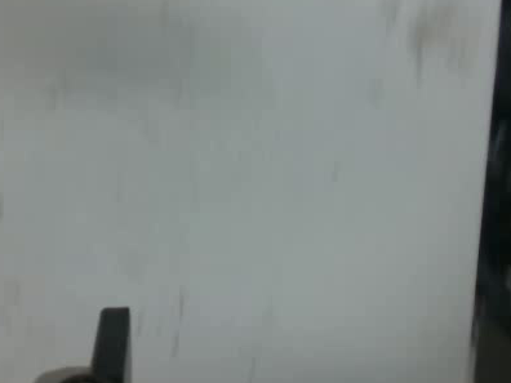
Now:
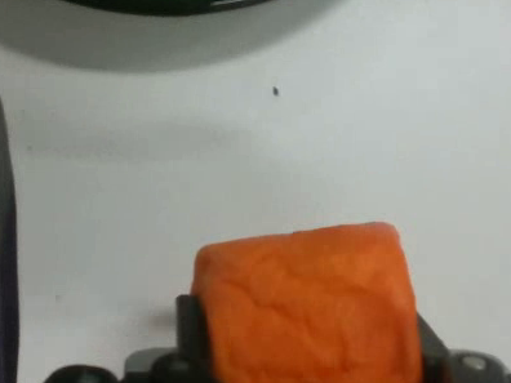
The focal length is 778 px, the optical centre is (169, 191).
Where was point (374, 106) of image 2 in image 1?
out of view
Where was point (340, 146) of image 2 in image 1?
out of view
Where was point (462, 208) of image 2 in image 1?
out of view
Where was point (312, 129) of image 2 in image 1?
out of view
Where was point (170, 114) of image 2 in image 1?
out of view
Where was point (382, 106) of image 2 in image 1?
out of view
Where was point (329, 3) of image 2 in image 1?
out of view
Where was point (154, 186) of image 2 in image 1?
out of view
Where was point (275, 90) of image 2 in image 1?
out of view
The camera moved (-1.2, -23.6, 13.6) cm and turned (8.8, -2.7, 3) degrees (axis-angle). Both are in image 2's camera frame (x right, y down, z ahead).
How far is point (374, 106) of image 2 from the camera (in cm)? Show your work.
In image 1: out of view, so can't triangulate
Depth by eye ≈ 27.6 cm
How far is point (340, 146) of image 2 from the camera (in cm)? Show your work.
In image 1: out of view, so can't triangulate
Depth by eye ≈ 27.3 cm
